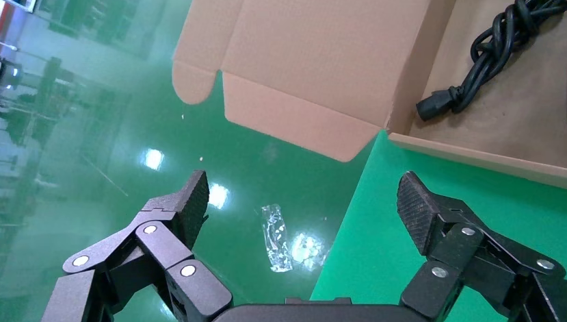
<question>Tell me the distance between the camera and the spot at pixel (307, 161).</question>
<answer>~0.432 meters</answer>
<question>Is it the spot at pixel (323, 78) or the spot at pixel (293, 180) that's closer to the camera?</question>
<answer>the spot at pixel (323, 78)</answer>
<question>Check which of the spot at pixel (331, 190) and the spot at pixel (187, 299) is farther from the camera.</question>
<answer>the spot at pixel (331, 190)</answer>
<question>Camera distance of the spot at pixel (309, 236)?</question>
<answer>~0.406 meters</answer>
<question>Is the spot at pixel (258, 215) more than 0.8 meters from where the picture was taken?</question>
<answer>nope</answer>
<question>Work out how far the spot at pixel (331, 190) is from the spot at pixel (258, 215).</question>
<answer>~0.135 meters</answer>
